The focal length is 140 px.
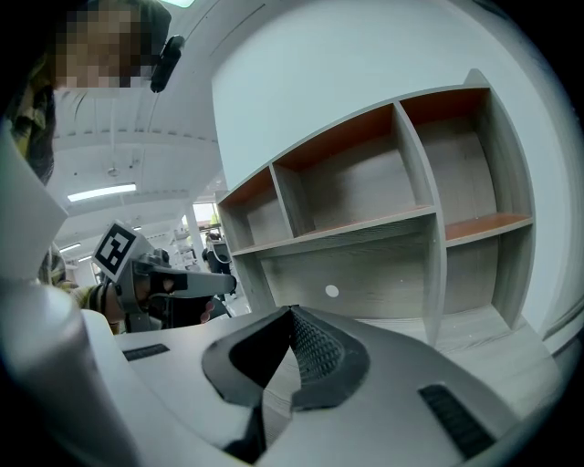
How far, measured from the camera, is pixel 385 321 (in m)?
0.364

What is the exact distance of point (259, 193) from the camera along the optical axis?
546mm

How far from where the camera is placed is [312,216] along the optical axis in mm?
451

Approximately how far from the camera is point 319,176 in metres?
0.411

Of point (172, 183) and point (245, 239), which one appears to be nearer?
point (245, 239)

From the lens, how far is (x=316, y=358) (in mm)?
72

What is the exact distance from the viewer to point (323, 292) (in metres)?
0.490

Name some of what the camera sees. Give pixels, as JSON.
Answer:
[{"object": "worktop", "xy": [480, 329]}]

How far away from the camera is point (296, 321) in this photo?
0.095 m

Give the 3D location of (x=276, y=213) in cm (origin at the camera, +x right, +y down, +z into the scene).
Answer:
(-5.9, -9.4, 53.1)

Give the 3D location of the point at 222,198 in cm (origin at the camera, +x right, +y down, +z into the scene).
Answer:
(-26.6, -15.1, 48.2)

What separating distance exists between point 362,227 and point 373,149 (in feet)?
0.803

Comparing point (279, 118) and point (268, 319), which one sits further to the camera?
point (279, 118)

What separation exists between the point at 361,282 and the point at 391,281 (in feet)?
0.307

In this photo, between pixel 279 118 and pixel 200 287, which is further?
pixel 279 118

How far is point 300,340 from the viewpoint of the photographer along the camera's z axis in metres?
0.089

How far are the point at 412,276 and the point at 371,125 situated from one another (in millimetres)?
414

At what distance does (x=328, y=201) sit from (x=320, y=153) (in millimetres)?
143
